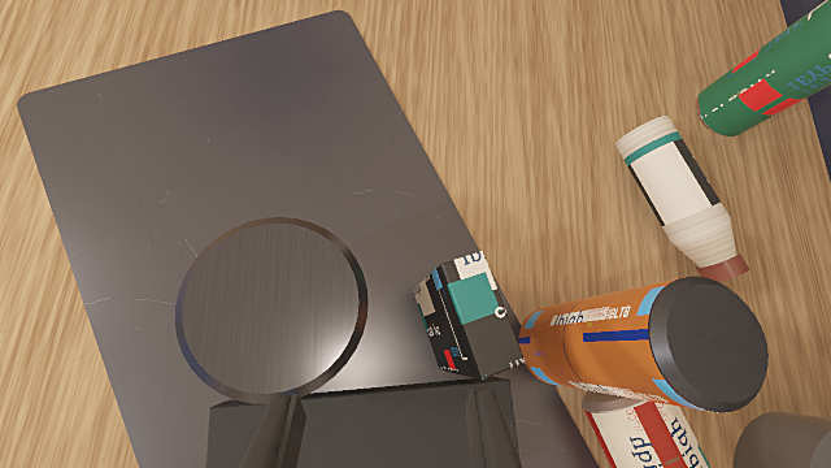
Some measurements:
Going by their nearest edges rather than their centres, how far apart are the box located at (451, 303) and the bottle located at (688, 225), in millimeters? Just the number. 181
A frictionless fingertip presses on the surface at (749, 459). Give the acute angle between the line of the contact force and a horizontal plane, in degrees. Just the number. 0
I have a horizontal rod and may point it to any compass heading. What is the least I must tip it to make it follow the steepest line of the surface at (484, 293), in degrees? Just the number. 0
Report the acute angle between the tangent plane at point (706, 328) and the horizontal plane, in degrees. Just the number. 0
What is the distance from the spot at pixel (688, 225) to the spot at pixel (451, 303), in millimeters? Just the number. 215
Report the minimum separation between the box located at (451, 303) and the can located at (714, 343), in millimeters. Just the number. 35
